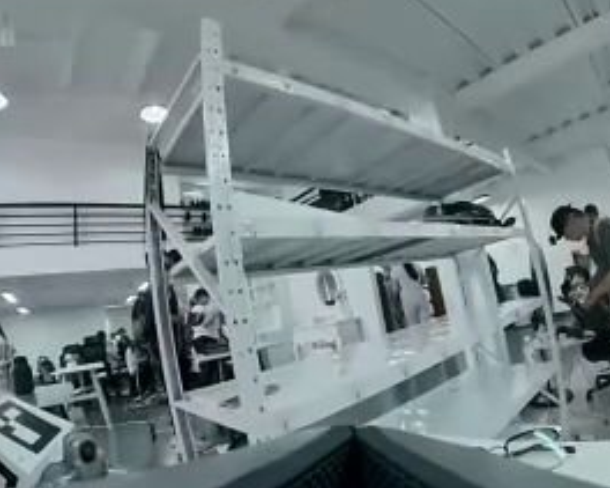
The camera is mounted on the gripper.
Q: From the camera's point of view, how much farther is the surface at [61, 197] than the surface at [444, 352]? Tell me briefly.
A: 4.73 metres farther.
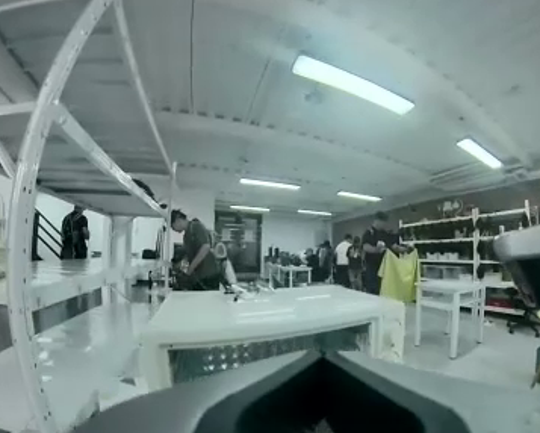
Q: From the camera's point of view, how much farther is the surface at [394, 112] than the surface at [439, 61]? Tell me briefly.
A: 0.94 metres farther.
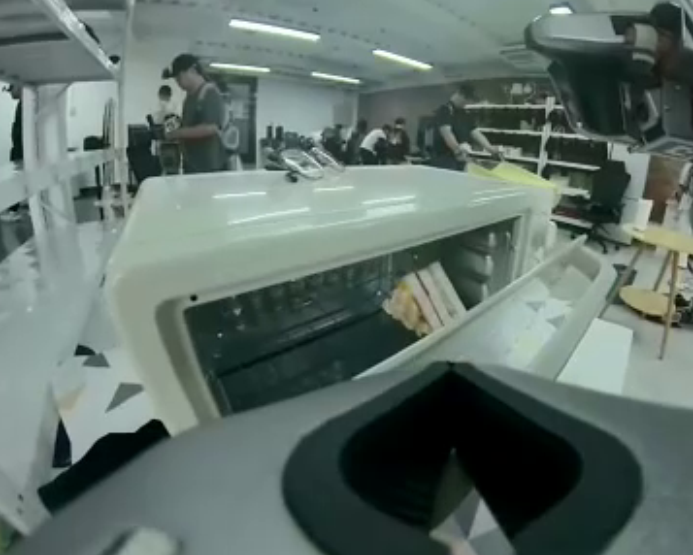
Q: From the camera's point of view, how much farther is the surface at [241, 117] than the surface at [670, 177]? Tell me briefly.
A: 3.00 metres farther.
